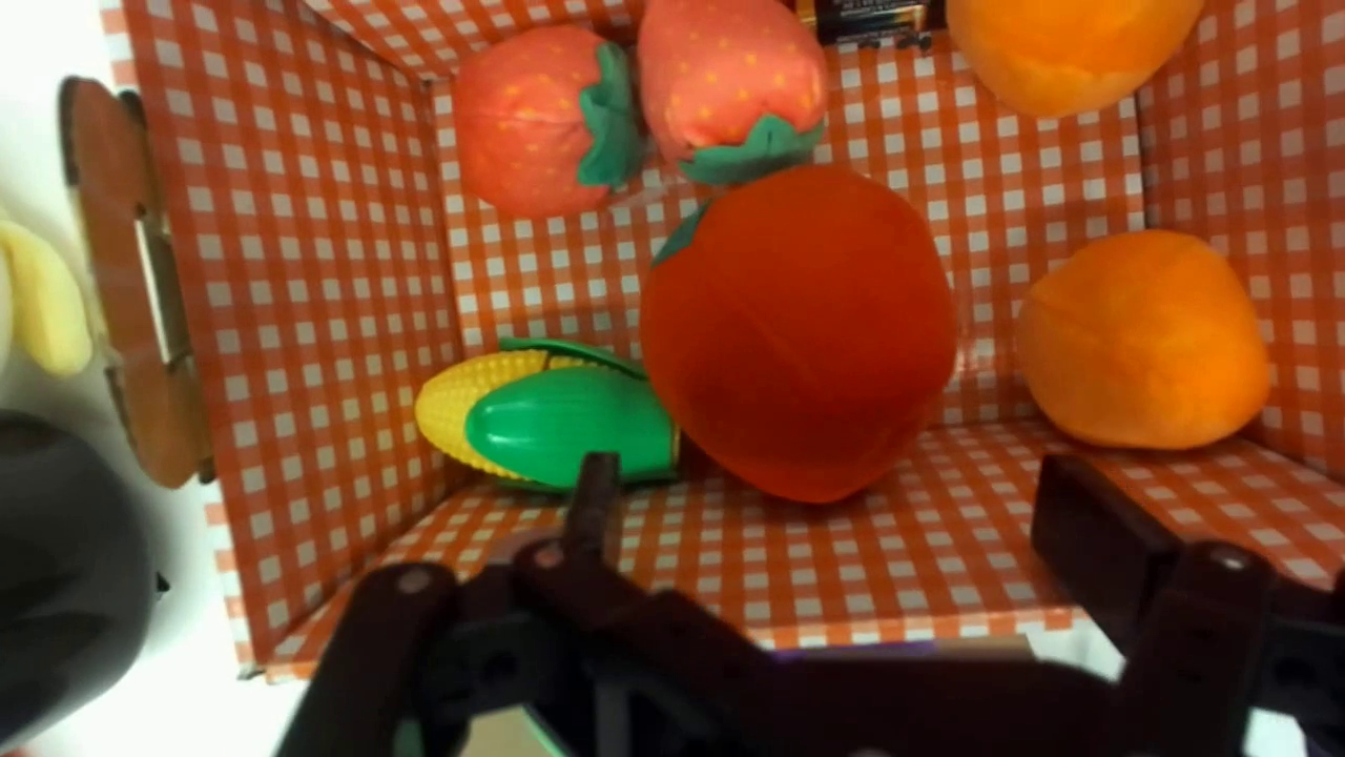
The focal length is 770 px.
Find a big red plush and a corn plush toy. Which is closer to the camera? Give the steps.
Big red plush: at (798, 335), depth ≈ 17.2 cm
Corn plush toy: at (567, 421), depth ≈ 20.9 cm
Compare the depths: 17.2 < 20.9
Closer to the camera: big red plush
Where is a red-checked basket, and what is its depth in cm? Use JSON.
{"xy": [315, 263], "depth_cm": 19.5}
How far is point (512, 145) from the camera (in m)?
0.198
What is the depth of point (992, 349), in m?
0.234
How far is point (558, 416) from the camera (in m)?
0.209
